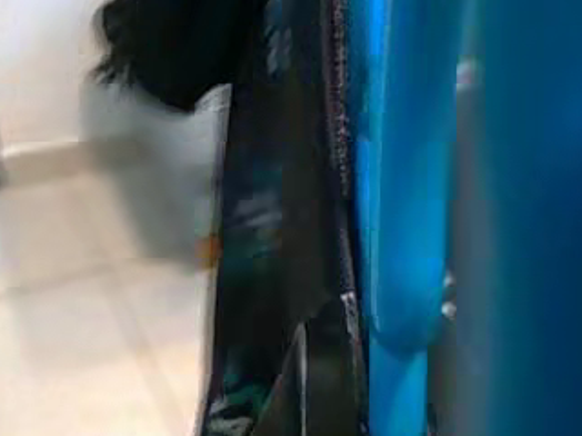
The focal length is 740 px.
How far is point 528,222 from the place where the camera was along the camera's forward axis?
0.05 meters

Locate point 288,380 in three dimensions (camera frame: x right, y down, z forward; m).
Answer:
(0.000, 0.018, 0.081)

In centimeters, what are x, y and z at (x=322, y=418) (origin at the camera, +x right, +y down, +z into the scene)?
(0.3, 2.1, 7.5)

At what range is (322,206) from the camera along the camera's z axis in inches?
4.19

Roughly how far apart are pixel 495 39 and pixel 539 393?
0.03 meters

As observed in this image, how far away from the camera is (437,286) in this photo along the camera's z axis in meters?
0.07

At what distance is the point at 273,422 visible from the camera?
7.8 centimetres

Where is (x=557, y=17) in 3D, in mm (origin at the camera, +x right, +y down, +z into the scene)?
(18, -14, 49)

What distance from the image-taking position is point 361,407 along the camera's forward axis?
7.6 cm

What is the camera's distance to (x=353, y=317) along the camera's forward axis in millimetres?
85

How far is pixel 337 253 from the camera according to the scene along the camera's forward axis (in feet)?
0.33

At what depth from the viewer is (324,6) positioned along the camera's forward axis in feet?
0.36

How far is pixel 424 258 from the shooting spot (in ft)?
0.21
